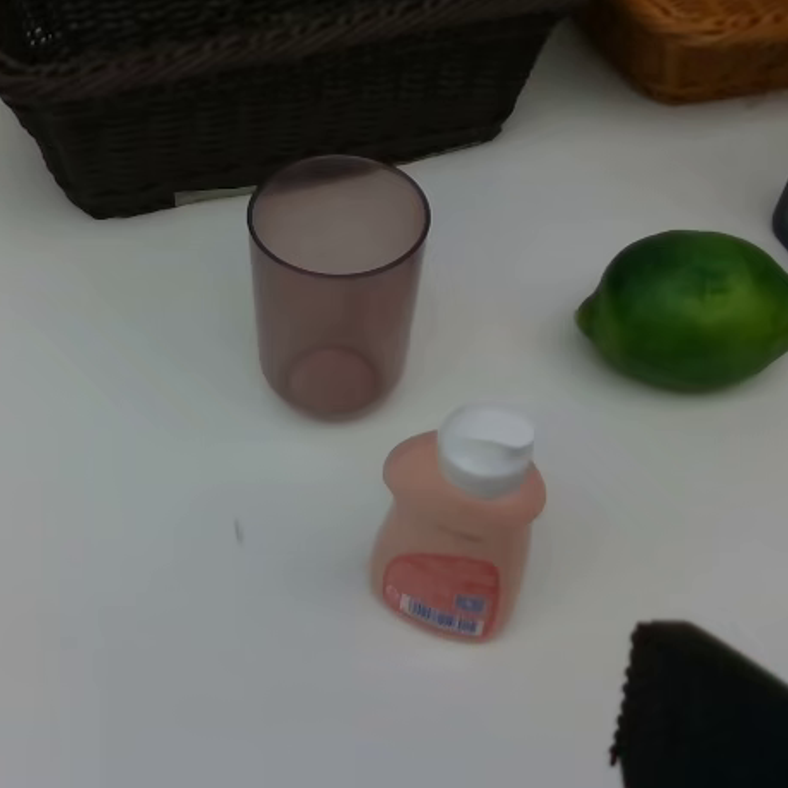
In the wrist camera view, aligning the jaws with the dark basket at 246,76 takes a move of 0.5cm left and 2.8cm up.
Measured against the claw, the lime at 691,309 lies right.
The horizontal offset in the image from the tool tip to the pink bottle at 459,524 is 6.2cm right.
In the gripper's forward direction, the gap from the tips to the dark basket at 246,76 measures 39.2cm.
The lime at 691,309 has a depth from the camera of 42.2cm.
